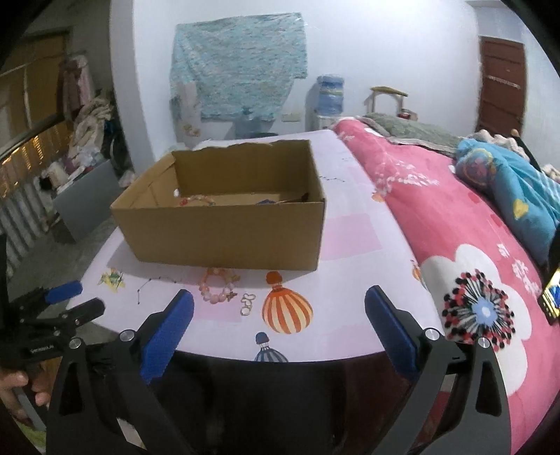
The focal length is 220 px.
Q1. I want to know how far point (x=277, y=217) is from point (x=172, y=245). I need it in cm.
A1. 15.6

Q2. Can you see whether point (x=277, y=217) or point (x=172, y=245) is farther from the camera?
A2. point (x=172, y=245)

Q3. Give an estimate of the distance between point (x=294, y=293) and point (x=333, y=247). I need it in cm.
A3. 9.7

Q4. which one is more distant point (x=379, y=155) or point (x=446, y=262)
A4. point (x=379, y=155)

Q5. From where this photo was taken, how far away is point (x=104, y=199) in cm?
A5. 121.2

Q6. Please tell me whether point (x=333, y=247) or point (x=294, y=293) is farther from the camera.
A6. point (x=333, y=247)

